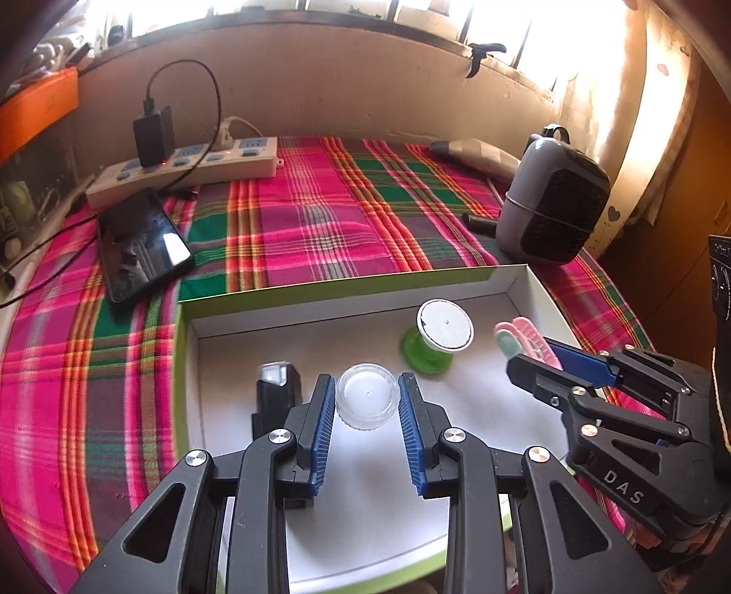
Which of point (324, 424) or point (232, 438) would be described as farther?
point (232, 438)

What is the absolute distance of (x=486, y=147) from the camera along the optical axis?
36.3 centimetres

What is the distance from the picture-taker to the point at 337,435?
13.3cm

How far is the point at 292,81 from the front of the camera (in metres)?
0.311

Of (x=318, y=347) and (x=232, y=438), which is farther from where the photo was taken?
(x=318, y=347)

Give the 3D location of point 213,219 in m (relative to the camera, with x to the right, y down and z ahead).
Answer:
(-0.135, -0.081, 0.215)

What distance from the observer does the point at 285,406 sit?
112 millimetres

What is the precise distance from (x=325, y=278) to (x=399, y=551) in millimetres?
177

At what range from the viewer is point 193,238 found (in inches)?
7.77

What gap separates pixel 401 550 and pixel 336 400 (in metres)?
0.086

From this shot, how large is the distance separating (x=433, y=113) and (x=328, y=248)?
1.296 ft

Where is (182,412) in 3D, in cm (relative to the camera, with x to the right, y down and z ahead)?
(-8.0, 4.5, 9.9)

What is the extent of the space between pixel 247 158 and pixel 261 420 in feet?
0.869

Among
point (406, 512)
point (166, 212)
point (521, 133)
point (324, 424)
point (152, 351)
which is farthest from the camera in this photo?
point (521, 133)

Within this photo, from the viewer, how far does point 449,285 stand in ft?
0.611

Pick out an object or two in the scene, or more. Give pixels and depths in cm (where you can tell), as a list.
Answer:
- charger (155, 137): 19.8 cm
- small clear round jar (367, 398)
- clips (516, 331): 14.6 cm
- plaid cloth (320, 220): 23.1 cm
- dark phone (142, 247): 17.1 cm

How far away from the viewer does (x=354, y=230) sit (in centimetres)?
23.1

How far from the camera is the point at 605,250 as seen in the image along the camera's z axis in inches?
26.08
